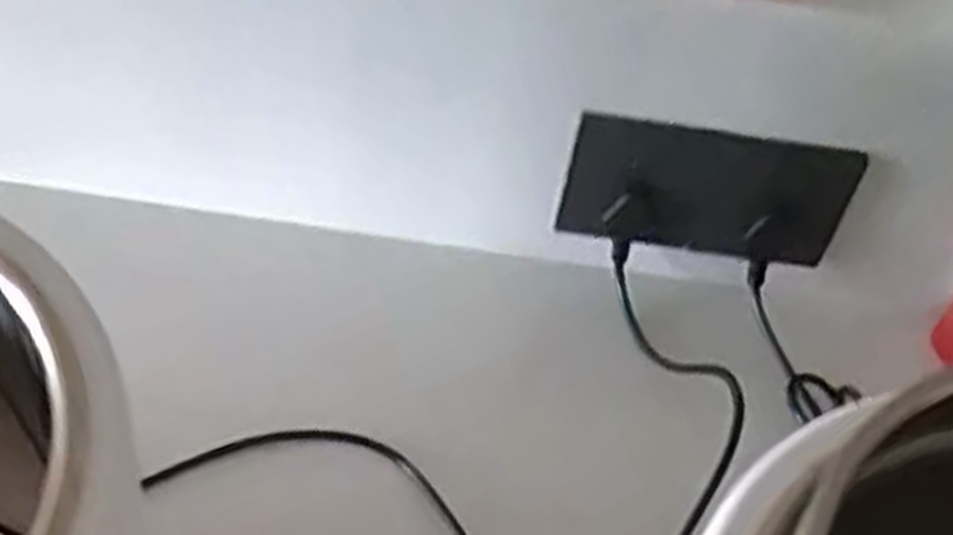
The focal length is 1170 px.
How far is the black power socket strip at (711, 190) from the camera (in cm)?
71.9
